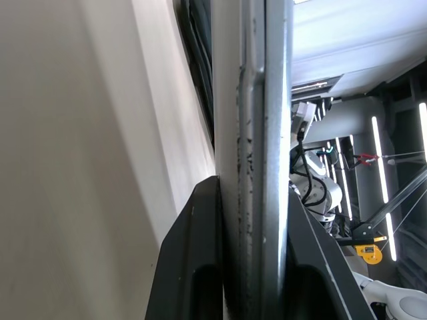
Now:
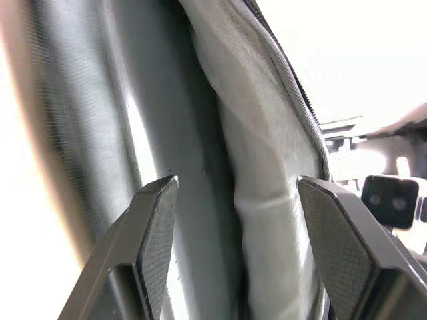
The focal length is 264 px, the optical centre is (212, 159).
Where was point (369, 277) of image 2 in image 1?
on the gripper
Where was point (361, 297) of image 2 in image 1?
on the gripper
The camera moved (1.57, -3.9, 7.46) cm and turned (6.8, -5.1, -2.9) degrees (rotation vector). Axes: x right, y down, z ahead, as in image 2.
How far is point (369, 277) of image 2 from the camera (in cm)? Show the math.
Match in image 1: it moves with the camera, so can't triangulate
Depth ≈ 5.9 cm
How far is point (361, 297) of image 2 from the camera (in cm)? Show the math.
Match in image 1: it moves with the camera, so can't triangulate
Depth ≈ 6.1 cm
